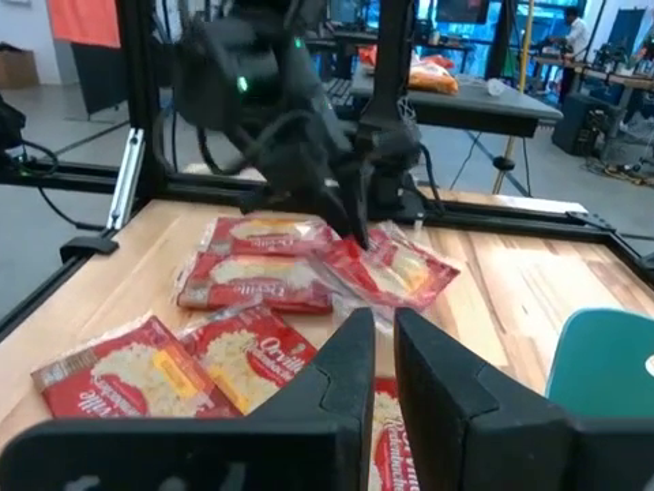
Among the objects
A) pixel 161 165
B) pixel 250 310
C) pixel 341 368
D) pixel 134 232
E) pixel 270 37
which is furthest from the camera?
pixel 161 165

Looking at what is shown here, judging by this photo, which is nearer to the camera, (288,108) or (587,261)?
(288,108)

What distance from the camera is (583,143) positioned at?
4303 mm

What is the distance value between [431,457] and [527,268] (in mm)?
582

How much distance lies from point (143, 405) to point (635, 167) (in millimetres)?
4671

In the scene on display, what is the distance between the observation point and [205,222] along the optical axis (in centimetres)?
63.4

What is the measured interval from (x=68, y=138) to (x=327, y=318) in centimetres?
349.8

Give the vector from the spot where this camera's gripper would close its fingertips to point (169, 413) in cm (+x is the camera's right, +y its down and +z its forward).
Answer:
(-13.0, 10.4, 21.7)

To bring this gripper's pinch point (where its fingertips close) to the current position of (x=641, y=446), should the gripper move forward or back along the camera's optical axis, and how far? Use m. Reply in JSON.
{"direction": "back", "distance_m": 0.076}

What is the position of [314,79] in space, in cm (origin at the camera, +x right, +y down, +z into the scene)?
(-1.1, -14.2, 37.8)

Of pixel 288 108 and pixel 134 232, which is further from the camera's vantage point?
pixel 134 232

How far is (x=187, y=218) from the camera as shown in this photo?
0.64 meters

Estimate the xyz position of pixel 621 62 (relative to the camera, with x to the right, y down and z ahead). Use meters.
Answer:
(2.783, -1.730, 4.009)

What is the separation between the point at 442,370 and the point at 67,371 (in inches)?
14.70

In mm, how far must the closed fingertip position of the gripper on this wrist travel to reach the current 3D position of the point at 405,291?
379

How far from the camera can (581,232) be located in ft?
2.25

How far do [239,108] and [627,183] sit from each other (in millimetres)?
4389

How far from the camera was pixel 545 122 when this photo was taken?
3.032ft

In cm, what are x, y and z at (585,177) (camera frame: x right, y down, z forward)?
(227.2, -59.4, 376.3)

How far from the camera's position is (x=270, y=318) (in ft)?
1.39

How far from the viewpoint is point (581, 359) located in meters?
0.30

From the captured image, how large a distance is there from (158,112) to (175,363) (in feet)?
1.35

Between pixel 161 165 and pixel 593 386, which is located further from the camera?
pixel 161 165

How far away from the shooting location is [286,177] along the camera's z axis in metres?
0.36

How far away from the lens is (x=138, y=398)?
335 mm

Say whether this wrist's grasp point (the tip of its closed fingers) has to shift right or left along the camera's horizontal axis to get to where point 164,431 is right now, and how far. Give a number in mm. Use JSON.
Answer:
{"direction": "left", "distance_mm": 28}

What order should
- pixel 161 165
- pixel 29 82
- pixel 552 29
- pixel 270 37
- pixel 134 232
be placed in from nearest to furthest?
pixel 270 37 → pixel 134 232 → pixel 161 165 → pixel 29 82 → pixel 552 29
